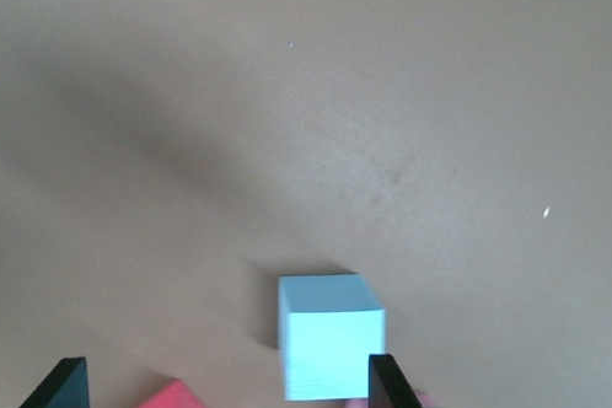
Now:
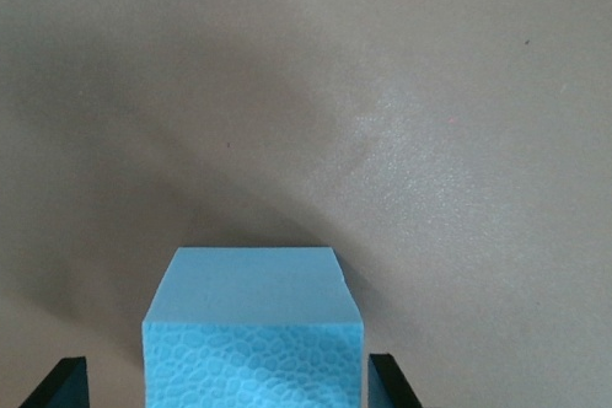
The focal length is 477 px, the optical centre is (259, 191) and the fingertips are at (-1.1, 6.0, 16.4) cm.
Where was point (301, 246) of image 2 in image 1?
[337, 274]
